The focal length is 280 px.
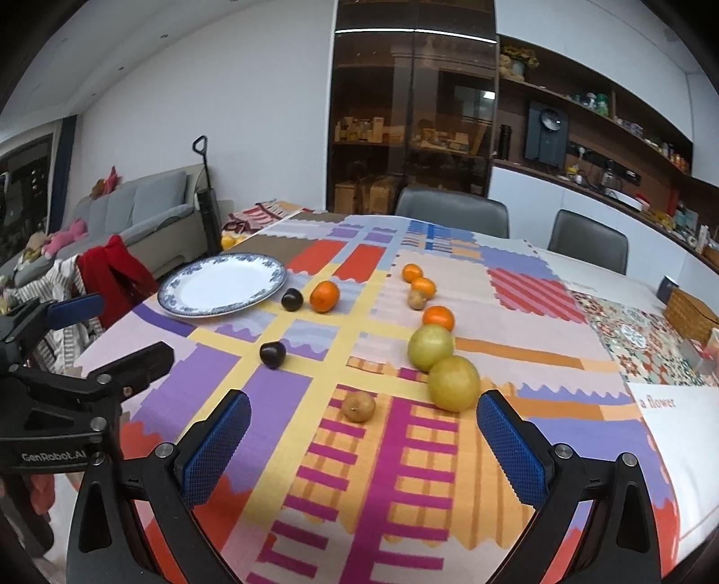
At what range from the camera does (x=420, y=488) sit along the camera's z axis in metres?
0.173

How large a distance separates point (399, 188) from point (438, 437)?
1.404m

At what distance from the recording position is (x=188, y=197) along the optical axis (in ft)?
5.875

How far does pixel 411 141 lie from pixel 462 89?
1.400 feet

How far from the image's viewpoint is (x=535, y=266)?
22.93 inches

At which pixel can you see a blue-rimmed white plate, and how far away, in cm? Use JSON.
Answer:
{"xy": [223, 290], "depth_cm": 39.2}

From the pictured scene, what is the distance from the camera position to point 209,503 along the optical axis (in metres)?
0.144

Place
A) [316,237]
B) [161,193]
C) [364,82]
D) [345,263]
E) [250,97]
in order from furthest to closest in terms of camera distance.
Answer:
[161,193] → [250,97] → [364,82] → [316,237] → [345,263]

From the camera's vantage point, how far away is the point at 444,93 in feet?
3.513

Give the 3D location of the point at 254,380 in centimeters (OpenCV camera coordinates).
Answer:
(-11.0, 7.1, 25.5)

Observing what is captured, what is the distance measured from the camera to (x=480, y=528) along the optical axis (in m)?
0.140

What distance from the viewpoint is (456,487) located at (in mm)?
172

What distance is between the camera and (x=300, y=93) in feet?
4.509

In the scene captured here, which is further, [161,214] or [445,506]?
[161,214]

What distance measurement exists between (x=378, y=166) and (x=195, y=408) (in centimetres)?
147.8

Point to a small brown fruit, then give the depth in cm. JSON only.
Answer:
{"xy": [357, 407], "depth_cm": 21.5}

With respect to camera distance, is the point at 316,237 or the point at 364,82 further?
the point at 364,82

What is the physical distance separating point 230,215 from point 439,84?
1.431 m

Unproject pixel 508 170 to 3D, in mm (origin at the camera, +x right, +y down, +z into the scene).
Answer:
(658, -636, 1029)
